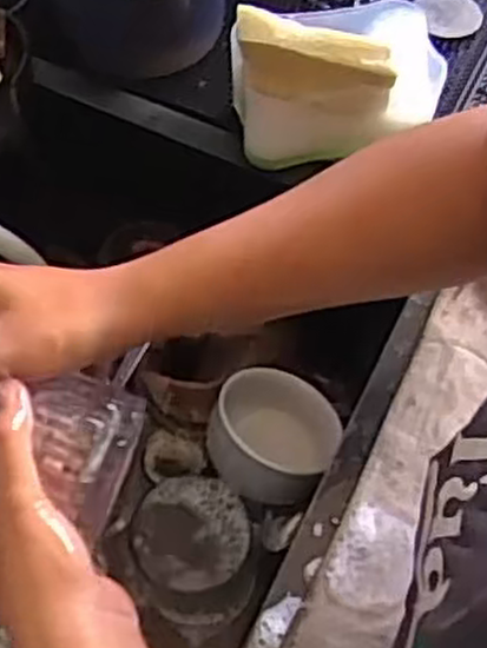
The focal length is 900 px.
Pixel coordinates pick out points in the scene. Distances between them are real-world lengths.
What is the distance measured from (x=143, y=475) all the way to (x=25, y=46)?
0.339 m

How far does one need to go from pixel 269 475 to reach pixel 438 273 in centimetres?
22.6

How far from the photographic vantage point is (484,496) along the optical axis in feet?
1.002

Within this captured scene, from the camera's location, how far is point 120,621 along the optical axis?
38.5 cm

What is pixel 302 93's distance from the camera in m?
0.621

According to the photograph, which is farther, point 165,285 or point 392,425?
point 392,425

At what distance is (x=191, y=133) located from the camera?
65.8 centimetres

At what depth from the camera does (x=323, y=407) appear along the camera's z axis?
68.3cm

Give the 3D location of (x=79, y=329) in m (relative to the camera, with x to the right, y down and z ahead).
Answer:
(-0.074, 0.002, 0.403)

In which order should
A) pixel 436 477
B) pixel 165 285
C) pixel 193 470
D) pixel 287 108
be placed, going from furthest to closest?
pixel 193 470 > pixel 287 108 > pixel 165 285 > pixel 436 477

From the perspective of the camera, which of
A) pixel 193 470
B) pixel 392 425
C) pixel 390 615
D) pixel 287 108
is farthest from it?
pixel 193 470

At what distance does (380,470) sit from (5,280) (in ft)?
0.799

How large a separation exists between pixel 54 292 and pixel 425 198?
0.589ft

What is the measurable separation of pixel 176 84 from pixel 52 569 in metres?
0.422

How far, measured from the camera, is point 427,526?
32.8 centimetres

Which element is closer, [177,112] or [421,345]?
[421,345]

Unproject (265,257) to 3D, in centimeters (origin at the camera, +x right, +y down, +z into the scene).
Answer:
(1.0, -3.2, 42.4)

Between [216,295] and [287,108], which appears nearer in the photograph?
[216,295]

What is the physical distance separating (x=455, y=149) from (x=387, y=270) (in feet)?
0.221

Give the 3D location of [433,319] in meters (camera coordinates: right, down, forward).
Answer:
(0.118, -0.004, 0.575)

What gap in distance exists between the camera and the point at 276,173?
2.110 ft

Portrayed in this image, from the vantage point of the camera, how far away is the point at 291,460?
0.686 meters

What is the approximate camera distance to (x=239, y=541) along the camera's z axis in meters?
0.629
